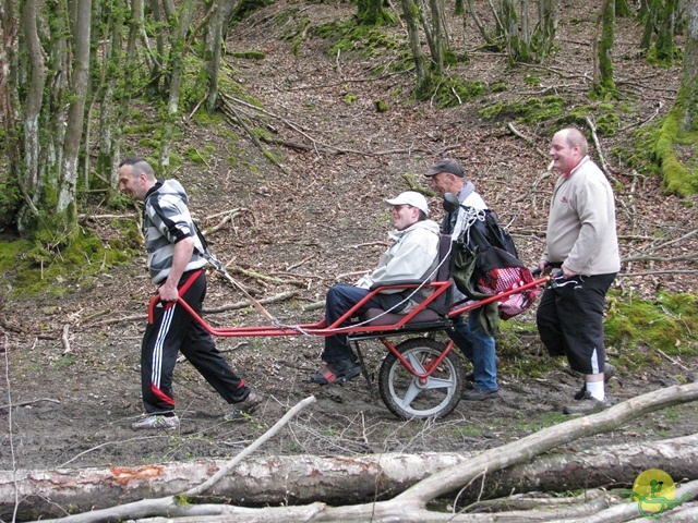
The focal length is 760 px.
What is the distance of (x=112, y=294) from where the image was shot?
323 inches

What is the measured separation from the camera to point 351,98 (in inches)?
677

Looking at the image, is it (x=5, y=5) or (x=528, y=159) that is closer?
(x=5, y=5)

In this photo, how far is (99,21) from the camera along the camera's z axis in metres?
9.60

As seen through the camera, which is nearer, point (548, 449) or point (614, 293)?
point (548, 449)

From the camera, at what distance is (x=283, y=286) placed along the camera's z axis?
28.0ft

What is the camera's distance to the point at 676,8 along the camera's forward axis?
17891mm

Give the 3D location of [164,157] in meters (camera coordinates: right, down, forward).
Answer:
(-2.56, -1.45, 10.56)

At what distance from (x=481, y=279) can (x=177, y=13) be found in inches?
279

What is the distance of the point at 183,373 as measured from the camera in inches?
263

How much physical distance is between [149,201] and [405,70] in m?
13.7

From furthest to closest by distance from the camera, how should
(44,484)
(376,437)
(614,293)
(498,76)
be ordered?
(498,76)
(614,293)
(376,437)
(44,484)

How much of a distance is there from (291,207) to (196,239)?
19.2 feet

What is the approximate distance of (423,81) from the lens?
16.6 metres

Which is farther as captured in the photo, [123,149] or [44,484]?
[123,149]

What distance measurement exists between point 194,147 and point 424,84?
633 centimetres

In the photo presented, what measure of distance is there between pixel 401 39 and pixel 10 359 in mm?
15659

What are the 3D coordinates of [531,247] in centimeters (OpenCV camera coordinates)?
(222, -17, 924)

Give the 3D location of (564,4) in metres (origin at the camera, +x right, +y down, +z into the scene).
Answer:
(6.88, -8.20, 24.31)

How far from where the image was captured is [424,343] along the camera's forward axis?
595 centimetres

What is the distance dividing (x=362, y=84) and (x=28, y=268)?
11481mm

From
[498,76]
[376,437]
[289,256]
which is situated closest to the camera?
[376,437]

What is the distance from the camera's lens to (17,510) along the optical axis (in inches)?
159
